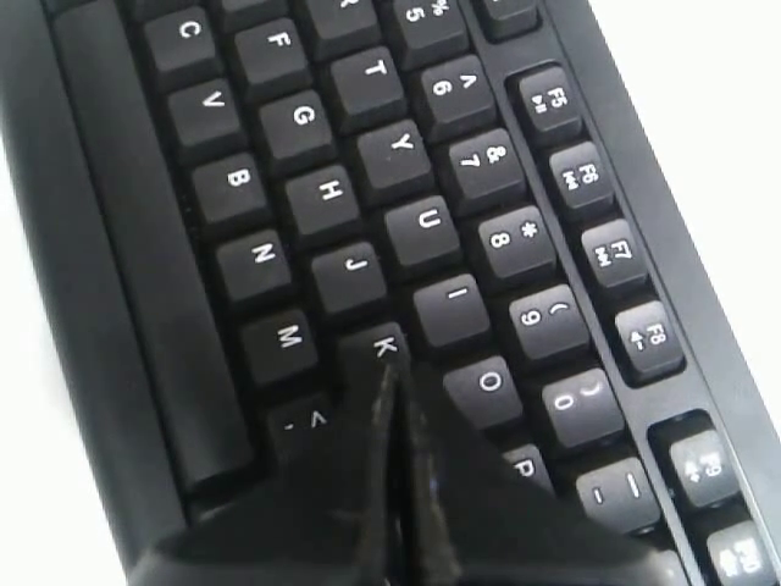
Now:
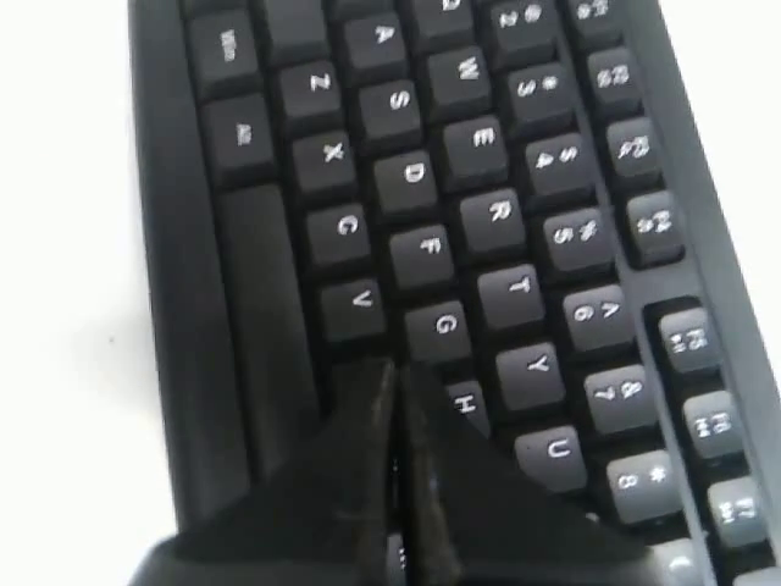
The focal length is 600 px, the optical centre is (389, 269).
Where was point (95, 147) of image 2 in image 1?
out of view
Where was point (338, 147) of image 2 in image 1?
out of view
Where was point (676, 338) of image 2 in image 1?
[537, 101]
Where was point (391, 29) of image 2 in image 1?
out of view
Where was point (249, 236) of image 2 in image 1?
[88, 51]
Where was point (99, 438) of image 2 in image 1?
out of view
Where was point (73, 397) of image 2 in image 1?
out of view
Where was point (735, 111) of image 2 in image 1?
out of view
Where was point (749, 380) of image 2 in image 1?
[615, 136]
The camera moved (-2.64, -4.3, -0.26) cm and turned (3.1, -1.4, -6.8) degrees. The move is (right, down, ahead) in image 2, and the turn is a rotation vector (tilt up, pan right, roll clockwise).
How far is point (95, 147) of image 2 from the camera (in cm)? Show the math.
Same point in image 1: out of view, so can't triangulate
Depth by eye ≈ 17.3 cm
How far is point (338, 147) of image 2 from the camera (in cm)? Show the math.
Same point in image 1: out of view, so can't triangulate
Depth by eye ≈ 15.2 cm
